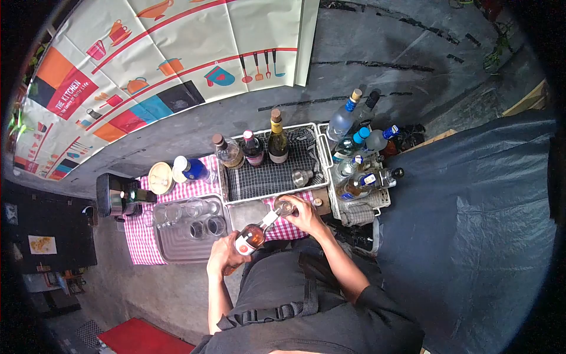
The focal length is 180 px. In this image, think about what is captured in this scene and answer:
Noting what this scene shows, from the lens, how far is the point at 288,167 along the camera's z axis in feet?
2.444

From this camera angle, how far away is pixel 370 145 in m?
0.582

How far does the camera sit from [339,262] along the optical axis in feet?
1.417

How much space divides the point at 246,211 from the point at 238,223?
6.2cm

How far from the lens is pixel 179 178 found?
28.56 inches

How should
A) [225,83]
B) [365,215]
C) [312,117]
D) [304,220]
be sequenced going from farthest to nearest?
[312,117], [365,215], [304,220], [225,83]

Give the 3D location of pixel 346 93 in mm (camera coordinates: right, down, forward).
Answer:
(214, -287, 544)

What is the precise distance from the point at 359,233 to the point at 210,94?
3.071 ft

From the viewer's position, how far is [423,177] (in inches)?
21.12

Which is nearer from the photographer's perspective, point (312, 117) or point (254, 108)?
point (254, 108)

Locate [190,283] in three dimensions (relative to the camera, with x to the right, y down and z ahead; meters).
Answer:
(-0.890, 1.005, 1.351)

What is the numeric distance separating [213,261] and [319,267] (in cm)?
28.8

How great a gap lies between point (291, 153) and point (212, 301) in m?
0.619

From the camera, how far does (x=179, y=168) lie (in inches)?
21.27

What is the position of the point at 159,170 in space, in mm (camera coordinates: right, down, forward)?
(-607, -34, 739)

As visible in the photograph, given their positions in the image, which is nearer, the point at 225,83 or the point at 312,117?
the point at 225,83

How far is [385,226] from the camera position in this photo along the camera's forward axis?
801 mm

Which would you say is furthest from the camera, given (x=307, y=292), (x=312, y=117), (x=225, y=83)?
(x=312, y=117)

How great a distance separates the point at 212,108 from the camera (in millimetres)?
488

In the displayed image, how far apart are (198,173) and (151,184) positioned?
351 mm

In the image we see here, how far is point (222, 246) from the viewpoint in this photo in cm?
47.0

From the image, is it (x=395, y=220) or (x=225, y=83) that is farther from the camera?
(x=395, y=220)

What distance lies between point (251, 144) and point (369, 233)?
2.495ft
